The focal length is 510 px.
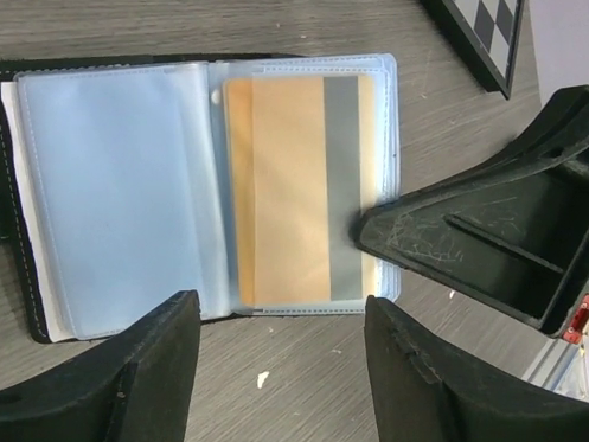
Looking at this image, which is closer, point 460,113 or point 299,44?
point 299,44

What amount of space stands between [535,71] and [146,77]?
0.564m

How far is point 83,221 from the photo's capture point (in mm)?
183

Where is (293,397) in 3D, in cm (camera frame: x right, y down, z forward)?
(-0.1, 10.5, 29.9)

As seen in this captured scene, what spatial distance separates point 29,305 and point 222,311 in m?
0.075

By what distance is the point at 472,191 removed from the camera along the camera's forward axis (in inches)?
7.72

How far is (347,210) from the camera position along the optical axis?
0.648 feet

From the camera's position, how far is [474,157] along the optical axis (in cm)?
48.6

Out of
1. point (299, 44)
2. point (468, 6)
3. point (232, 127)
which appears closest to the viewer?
point (232, 127)

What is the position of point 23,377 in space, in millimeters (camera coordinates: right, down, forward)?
(-104, 60, 192)

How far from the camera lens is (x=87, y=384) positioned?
0.080 metres

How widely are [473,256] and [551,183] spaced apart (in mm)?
41

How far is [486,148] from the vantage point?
1.662 feet

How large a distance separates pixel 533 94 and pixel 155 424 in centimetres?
62.4

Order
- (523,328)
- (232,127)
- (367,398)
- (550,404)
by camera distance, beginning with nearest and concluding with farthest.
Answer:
1. (550,404)
2. (232,127)
3. (367,398)
4. (523,328)

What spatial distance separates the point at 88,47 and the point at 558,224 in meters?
0.206

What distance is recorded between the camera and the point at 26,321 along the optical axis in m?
0.195

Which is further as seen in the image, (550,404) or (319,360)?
(319,360)

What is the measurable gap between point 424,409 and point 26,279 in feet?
0.528

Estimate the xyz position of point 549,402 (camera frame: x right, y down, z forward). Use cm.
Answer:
(3.4, 2.4, 6.8)

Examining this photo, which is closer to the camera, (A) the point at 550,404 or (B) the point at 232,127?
(A) the point at 550,404

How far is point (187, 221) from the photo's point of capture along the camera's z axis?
19.1cm

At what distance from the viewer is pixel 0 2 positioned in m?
0.193
